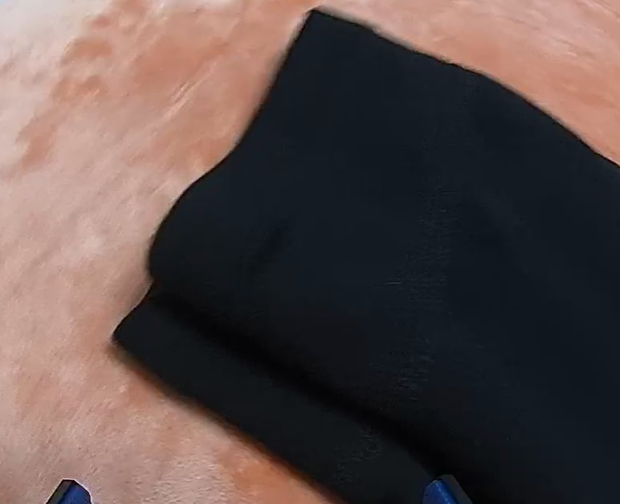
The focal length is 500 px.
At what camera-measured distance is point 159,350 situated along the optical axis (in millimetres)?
137

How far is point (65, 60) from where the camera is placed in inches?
7.81

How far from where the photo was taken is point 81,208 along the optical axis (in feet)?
0.531

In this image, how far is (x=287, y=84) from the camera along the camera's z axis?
0.185 meters

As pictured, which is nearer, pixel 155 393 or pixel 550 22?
pixel 155 393

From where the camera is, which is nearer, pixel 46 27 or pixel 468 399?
pixel 468 399

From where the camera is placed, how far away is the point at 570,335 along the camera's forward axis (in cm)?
15.5

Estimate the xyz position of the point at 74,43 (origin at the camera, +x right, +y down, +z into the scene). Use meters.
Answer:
(-0.107, -0.105, 0.205)

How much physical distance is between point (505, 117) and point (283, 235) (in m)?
0.114

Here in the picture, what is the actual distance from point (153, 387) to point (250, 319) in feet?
0.120

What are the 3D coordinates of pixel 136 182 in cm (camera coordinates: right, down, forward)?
(-6.1, -2.6, 17.1)

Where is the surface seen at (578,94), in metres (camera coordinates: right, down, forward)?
(0.164, -0.104, 0.264)

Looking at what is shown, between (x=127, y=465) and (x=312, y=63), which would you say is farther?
(x=312, y=63)

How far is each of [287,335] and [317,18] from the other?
142mm

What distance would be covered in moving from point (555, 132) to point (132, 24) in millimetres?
199

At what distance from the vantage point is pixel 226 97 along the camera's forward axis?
7.81 inches

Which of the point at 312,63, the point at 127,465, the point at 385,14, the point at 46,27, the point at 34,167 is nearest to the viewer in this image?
the point at 127,465

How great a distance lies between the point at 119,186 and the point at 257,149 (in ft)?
0.166

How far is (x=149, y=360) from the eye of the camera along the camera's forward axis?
0.447ft

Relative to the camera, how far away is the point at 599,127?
25.2 cm

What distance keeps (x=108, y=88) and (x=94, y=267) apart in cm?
8.6

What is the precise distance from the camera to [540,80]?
0.259m

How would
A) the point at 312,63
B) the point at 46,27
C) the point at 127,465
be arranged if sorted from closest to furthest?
1. the point at 127,465
2. the point at 312,63
3. the point at 46,27
